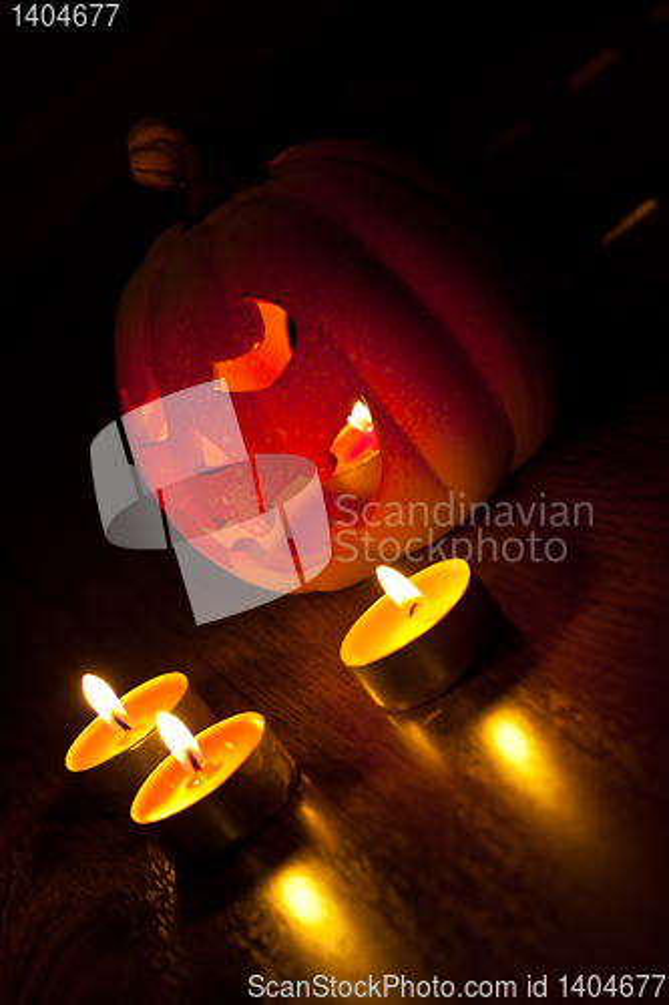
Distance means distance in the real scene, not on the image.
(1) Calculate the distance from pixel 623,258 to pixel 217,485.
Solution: 167 millimeters.
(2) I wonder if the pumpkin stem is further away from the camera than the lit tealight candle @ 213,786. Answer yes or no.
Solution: Yes.
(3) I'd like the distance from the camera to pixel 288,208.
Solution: 267 millimeters.
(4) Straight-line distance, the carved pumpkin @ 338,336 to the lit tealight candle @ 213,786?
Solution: 116 millimeters.
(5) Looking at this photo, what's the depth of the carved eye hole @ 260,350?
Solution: 274 millimeters.
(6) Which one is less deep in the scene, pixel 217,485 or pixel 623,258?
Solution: Pixel 217,485.
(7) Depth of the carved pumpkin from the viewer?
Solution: 255 millimeters.
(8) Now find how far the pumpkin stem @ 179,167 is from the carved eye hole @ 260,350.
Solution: 60 millimeters.
